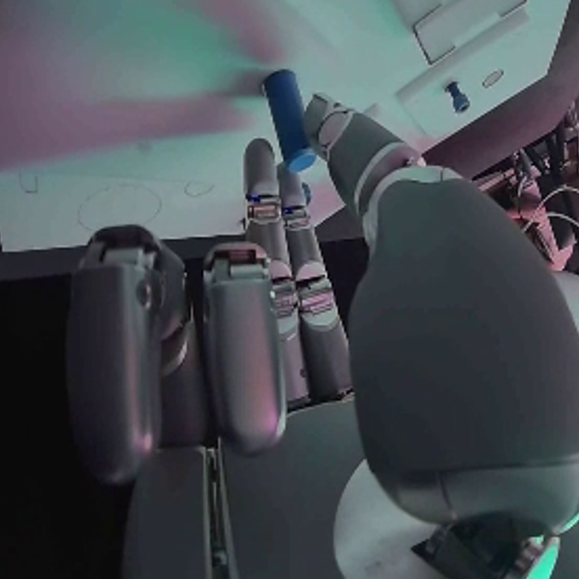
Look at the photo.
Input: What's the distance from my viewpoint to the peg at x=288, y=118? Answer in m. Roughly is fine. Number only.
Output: 0.12
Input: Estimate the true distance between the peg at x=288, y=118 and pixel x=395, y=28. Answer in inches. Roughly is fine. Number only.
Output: 3
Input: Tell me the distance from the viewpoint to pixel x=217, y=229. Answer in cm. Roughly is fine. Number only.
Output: 31
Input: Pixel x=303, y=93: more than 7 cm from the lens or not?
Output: yes
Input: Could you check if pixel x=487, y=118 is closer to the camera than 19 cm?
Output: no
